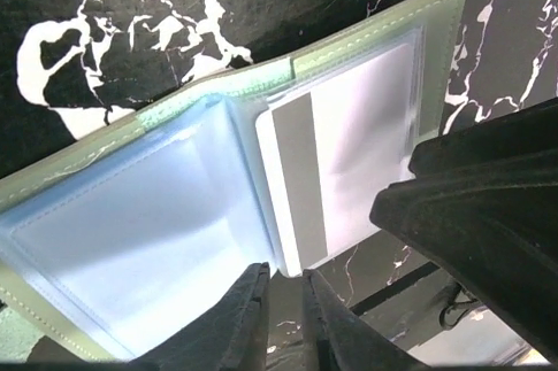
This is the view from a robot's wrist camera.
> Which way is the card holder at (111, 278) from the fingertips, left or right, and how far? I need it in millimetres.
Roughly 54 millimeters to the left for the card holder at (111, 278).
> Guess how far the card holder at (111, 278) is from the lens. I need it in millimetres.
Its depth is about 156 millimeters.
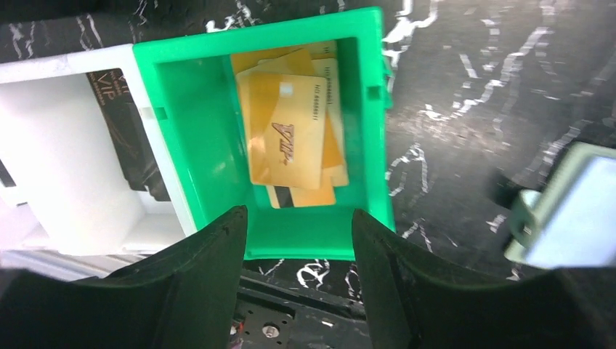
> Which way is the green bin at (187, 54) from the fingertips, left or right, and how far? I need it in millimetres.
Roughly 52 millimeters to the left for the green bin.
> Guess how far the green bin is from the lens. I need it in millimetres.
Its depth is about 148 millimeters.
